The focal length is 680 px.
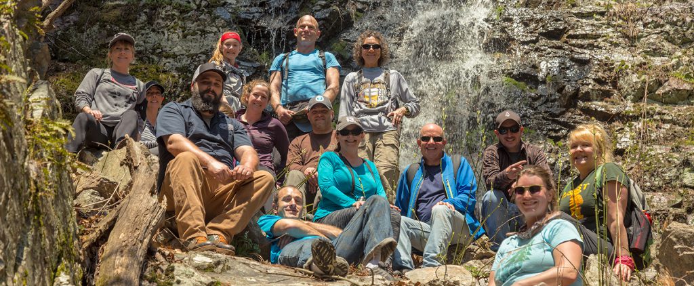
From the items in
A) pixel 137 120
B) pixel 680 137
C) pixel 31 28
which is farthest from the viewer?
pixel 680 137

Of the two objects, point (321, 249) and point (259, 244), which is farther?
point (259, 244)

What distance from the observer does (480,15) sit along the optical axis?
14500 mm

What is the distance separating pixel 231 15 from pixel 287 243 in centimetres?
967

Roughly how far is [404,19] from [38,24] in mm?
11907

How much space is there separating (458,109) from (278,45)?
13.9 ft

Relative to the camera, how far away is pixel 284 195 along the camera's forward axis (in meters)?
6.13

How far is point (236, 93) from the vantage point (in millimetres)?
8391

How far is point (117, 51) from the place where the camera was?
7621 mm

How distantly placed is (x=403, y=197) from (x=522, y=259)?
95.6 inches

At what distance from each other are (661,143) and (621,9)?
12.2ft

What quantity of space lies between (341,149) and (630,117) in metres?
7.53

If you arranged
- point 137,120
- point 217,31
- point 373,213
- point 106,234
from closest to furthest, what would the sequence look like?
1. point 106,234
2. point 373,213
3. point 137,120
4. point 217,31

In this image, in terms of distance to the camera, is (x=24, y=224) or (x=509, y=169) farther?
(x=509, y=169)

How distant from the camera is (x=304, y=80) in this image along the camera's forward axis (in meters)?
8.39

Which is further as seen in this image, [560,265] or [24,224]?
[560,265]

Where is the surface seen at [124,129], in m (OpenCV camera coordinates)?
(-2.37, -0.15, 7.23)

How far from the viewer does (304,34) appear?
853 cm

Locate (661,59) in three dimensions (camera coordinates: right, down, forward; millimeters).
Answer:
(5902, -1569, 12711)

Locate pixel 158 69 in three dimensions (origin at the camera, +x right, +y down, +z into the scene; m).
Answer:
(-3.70, -1.44, 13.30)

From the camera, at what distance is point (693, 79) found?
12.1 m

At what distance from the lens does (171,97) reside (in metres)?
12.8

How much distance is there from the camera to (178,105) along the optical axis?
6.14m
